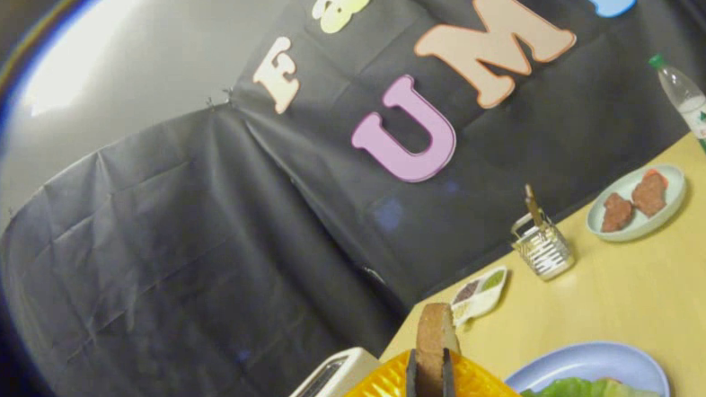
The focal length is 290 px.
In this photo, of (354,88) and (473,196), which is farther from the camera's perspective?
(354,88)

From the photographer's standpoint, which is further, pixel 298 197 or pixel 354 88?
pixel 298 197

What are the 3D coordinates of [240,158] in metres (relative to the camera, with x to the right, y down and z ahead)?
(-0.485, -0.202, 1.179)

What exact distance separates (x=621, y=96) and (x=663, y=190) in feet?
1.24

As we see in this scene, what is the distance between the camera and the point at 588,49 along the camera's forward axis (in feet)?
1.58

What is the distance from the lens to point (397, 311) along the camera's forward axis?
3.271ft

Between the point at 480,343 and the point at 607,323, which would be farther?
the point at 480,343

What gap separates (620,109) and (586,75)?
13.2 centimetres

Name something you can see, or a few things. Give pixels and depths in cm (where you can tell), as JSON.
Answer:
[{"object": "light wooden table", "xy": [704, 289]}, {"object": "bread slice", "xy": [436, 325]}, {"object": "white toaster", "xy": [314, 392]}, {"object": "wire holder", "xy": [543, 249]}, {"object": "water bottle", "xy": [696, 114]}, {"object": "blue plate", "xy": [570, 361], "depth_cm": 18.9}]

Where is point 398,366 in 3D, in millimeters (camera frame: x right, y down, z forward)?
(16, 86, 111)

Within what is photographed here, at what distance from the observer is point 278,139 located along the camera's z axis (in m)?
1.21

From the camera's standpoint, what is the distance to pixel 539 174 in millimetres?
678

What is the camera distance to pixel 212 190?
3.410ft

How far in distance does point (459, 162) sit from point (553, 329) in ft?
2.04

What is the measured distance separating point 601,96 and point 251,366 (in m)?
1.29

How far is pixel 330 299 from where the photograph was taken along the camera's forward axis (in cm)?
94.1

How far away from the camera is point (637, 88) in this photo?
429 millimetres

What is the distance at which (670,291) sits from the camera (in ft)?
0.52
